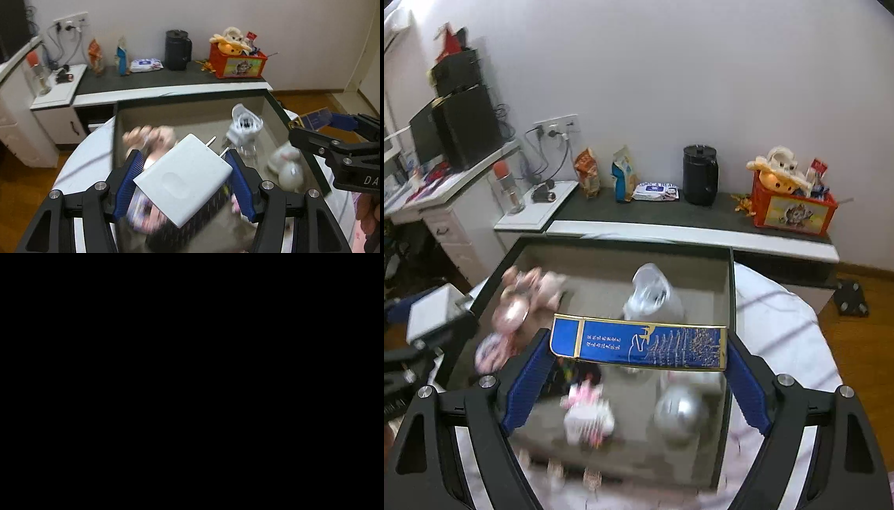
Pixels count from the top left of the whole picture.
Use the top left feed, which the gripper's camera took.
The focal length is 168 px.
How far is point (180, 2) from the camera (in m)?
0.839
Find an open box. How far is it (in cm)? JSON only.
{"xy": [186, 104], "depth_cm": 28.2}
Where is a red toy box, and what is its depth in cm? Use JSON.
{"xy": [238, 63], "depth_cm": 92.6}
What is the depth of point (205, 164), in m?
0.098
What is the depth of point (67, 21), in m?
0.728
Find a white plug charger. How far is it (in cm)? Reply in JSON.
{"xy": [183, 179], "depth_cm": 9.1}
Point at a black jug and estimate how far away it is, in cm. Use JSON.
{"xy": [178, 50], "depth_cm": 89.9}
